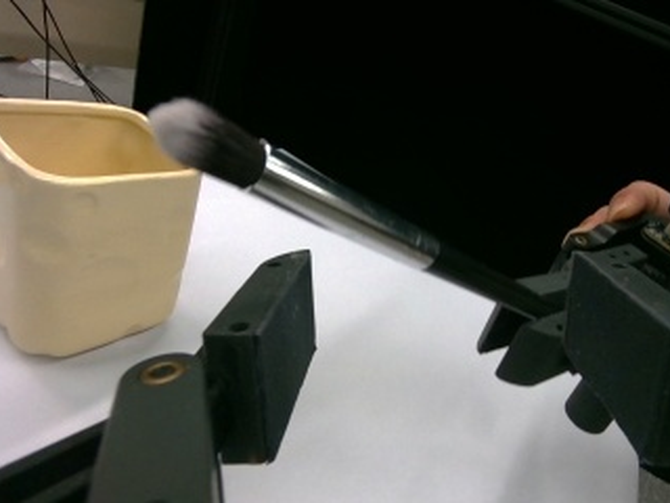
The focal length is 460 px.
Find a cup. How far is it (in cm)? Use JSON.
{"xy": [82, 200], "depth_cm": 18.9}
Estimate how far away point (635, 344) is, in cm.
8.1
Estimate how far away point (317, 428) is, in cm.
26.2
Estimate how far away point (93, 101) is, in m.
1.445
